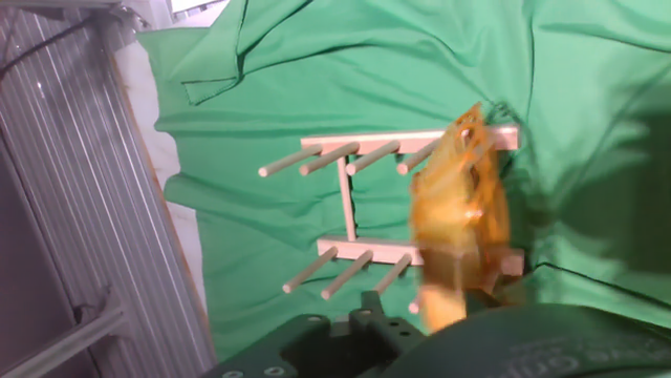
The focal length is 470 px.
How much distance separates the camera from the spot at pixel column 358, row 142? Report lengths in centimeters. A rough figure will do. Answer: About 46 cm.
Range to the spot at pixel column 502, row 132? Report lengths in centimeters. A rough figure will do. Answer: About 40 cm.
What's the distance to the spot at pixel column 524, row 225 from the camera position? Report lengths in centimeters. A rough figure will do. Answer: About 42 cm.
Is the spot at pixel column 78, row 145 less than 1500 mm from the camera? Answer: Yes.
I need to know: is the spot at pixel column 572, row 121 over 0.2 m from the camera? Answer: Yes.
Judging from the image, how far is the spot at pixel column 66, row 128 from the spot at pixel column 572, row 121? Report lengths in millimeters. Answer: About 668 mm.
